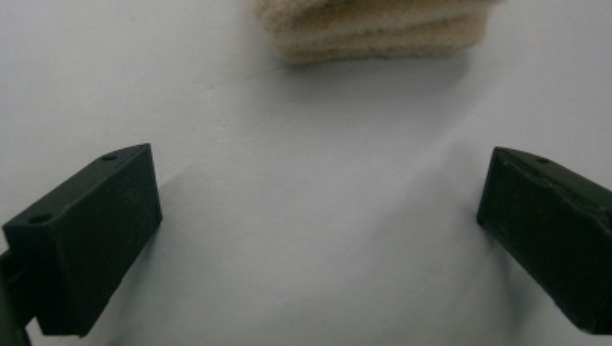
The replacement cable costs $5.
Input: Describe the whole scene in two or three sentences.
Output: Two dark gripper fingers reach in from the left and right sides over a plain, pale surface. At the top edge, part of a fuzzy beige cloth lies in folded layers. Soft shadows fall across the surface.
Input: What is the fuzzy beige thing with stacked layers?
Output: A folded cloth
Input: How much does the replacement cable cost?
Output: The replacement cable costs $5.
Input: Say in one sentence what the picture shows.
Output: The picture shows an open black gripper above a pale surface, with a folded beige cloth partly in view at the top.
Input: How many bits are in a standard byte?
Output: A standard byte has eight bits.
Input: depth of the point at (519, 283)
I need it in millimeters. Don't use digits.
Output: ninety-seven millimetres
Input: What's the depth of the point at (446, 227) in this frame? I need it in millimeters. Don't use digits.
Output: one hundred two millimetres
